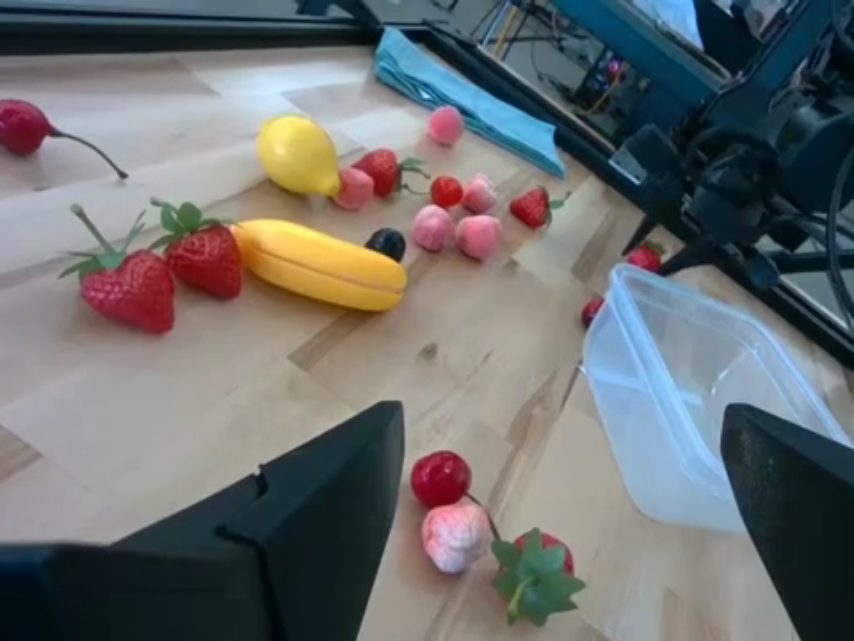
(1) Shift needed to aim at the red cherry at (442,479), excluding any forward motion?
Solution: 4.6 centimeters left; 11.3 centimeters down.
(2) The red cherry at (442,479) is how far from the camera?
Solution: Approx. 28.5 centimeters.
